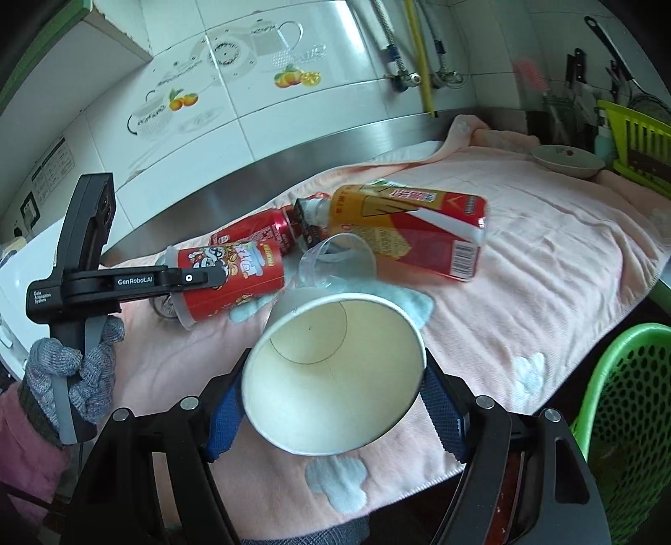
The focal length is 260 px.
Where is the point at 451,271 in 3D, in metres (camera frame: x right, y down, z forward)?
(0.095, -0.011, 0.195)

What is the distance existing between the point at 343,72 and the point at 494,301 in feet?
1.804

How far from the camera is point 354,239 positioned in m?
0.226

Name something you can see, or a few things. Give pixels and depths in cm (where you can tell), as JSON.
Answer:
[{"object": "white paper cup", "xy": [335, 368], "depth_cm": 13.3}, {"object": "pink towel", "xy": [545, 251], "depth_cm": 19.3}, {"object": "green mesh basket", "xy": [620, 419]}]

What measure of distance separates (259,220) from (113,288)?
0.711ft

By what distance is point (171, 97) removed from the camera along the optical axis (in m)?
0.341

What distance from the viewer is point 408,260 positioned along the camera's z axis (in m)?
0.214

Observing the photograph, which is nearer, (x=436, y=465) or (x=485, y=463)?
(x=485, y=463)

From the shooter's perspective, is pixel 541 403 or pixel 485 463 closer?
pixel 485 463

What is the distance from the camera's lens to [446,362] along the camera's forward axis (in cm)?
15.3

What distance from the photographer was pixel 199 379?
20.3cm

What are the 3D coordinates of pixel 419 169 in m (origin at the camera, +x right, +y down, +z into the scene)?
(0.174, -0.237, 0.472)

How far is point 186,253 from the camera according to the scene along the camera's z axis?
0.233 meters

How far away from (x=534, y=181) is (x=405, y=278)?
0.324 m

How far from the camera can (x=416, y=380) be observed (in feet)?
0.333

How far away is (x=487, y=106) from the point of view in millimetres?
498
